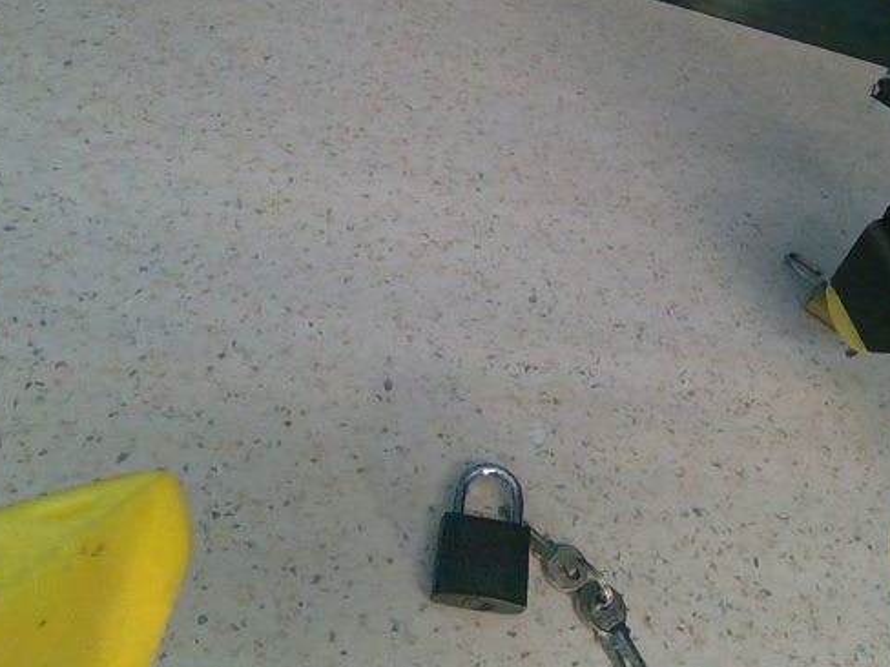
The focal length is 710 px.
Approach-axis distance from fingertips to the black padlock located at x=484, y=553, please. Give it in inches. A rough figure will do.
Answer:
4 inches
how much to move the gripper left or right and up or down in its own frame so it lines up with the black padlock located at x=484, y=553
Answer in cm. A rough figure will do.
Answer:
left: 2 centimetres / down: 13 centimetres
